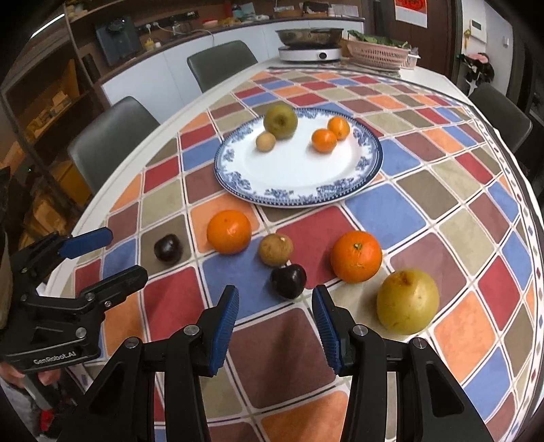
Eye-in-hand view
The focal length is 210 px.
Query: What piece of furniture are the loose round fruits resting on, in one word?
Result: Table
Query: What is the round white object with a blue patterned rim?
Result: It is a plate.
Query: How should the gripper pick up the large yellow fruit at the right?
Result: Close the fingers gently around its sides so that it isn't bruised or dropped.
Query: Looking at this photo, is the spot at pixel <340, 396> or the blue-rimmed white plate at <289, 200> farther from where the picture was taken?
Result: blue-rimmed white plate at <289, 200>
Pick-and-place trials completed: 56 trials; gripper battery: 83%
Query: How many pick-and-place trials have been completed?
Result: 56 trials have been completed.
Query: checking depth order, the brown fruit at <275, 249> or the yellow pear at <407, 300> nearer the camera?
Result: yellow pear
